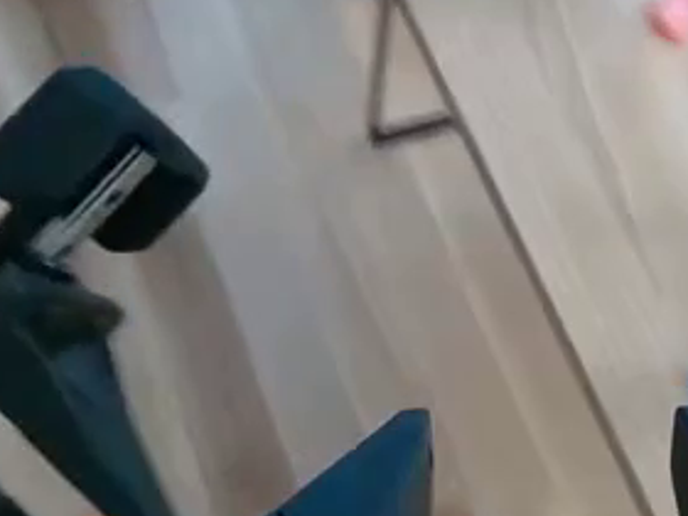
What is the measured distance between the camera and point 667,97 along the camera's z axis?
14.90 inches

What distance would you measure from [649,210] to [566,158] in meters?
0.046

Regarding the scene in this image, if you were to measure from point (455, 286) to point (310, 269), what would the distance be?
0.089 m

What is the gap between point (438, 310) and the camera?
480mm

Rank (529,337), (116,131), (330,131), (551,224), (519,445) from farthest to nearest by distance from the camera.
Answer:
(330,131) → (529,337) → (519,445) → (551,224) → (116,131)

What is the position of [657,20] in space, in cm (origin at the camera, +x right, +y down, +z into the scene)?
(16.2, -12.3, 39.4)

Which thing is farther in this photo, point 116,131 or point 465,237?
point 465,237

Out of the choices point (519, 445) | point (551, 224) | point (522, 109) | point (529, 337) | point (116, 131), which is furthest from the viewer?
point (529, 337)

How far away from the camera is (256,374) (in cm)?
45.9

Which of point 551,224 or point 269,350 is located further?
point 269,350

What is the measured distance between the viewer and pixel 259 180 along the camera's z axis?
0.514 meters

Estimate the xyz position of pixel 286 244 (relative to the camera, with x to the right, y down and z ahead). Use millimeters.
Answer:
(-32, -8, 495)

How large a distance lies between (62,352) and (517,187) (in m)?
0.204

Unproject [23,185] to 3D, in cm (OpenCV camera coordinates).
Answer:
(-7.8, -1.8, 21.6)

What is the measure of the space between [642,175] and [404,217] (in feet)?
0.594

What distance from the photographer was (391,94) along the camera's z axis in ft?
1.795

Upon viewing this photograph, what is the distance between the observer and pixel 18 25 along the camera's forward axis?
555 millimetres

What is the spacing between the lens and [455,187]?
518 mm

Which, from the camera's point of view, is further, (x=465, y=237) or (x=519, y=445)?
(x=465, y=237)

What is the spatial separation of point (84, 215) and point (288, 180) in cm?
29.7

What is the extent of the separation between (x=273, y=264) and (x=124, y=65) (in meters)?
0.169

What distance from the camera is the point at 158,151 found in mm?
224

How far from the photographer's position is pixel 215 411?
0.449 metres
